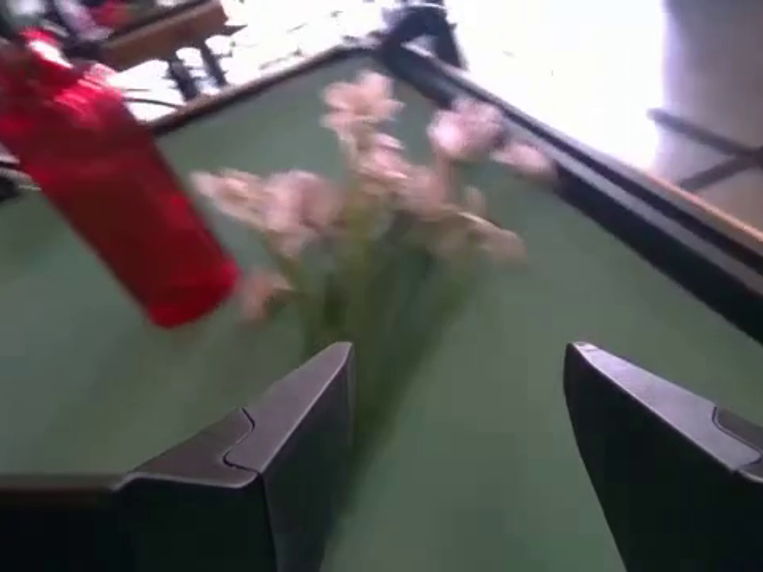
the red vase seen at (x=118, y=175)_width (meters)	0.049
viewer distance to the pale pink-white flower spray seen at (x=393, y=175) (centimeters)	22.8
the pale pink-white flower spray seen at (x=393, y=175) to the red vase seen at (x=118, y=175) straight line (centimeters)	11.5
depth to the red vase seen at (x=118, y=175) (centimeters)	21.2
